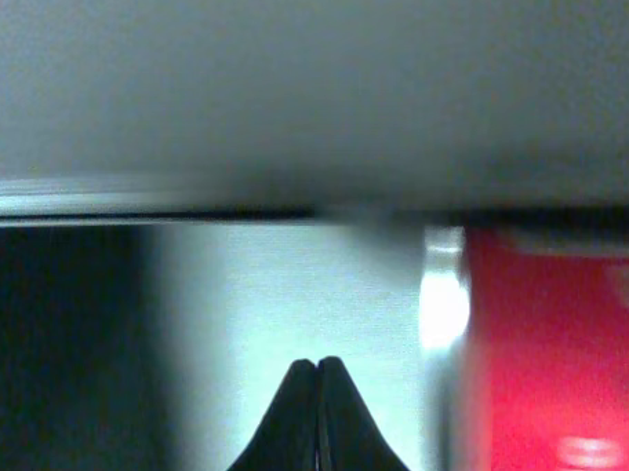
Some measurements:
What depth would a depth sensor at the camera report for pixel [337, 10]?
0.123 m
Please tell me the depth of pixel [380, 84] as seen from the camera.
0.126 m
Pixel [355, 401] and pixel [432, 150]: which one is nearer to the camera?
pixel [355, 401]
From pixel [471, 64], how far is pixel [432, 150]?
0.025 m
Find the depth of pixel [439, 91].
0.122 m
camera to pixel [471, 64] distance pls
0.119 m
